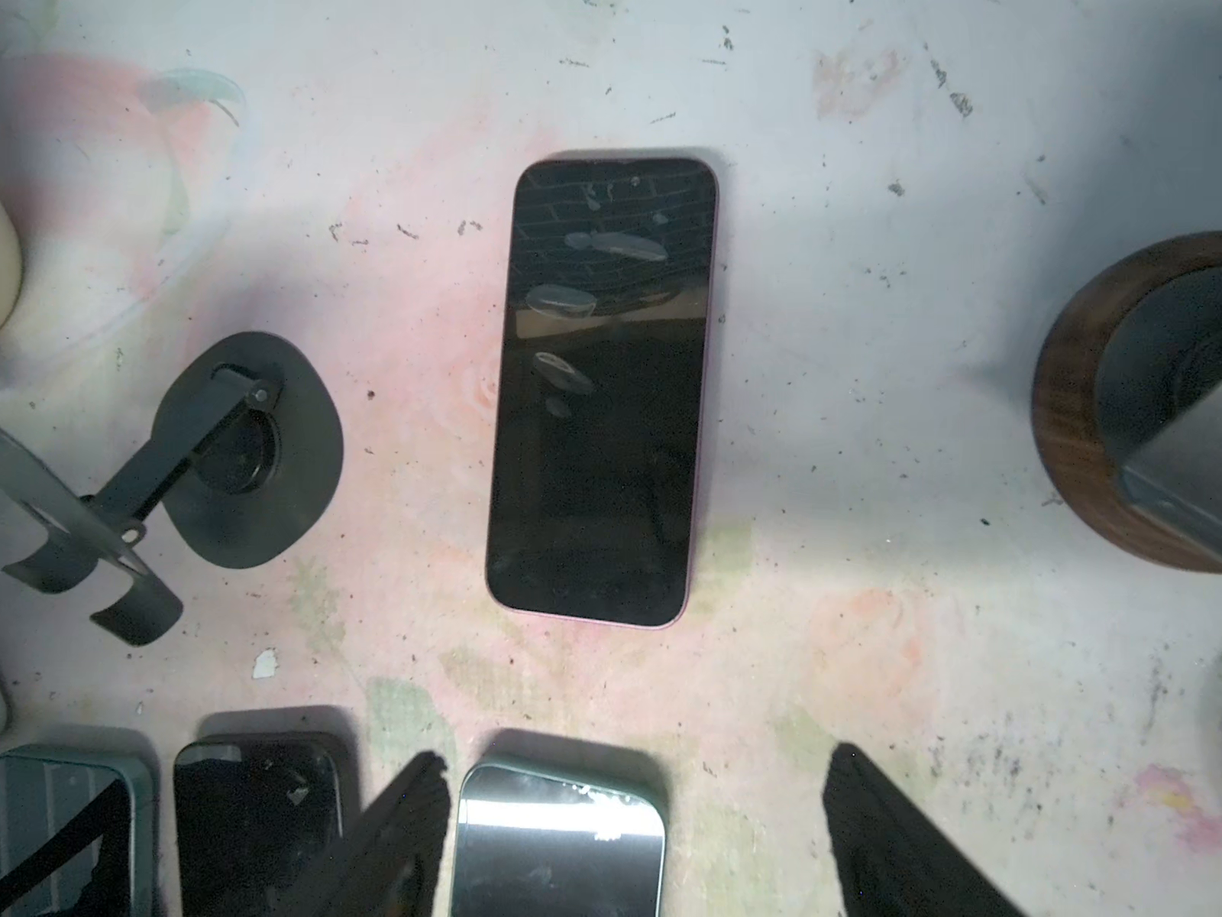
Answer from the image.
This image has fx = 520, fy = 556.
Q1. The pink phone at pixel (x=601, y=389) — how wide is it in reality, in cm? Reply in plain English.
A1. The pink phone at pixel (x=601, y=389) is roughly 7.0 cm across.

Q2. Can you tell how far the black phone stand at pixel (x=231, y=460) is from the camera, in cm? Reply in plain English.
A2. The estimated depth of the black phone stand at pixel (x=231, y=460) from the camera is 20.0 cm.

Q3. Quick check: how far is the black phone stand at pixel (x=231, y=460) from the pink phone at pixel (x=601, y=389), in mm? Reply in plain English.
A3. A string stretched from the black phone stand at pixel (x=231, y=460) to the pink phone at pixel (x=601, y=389) would measure 149 mm.

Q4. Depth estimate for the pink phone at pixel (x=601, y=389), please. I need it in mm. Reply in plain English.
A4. The pink phone at pixel (x=601, y=389) has a depth from the camera of 175 mm.

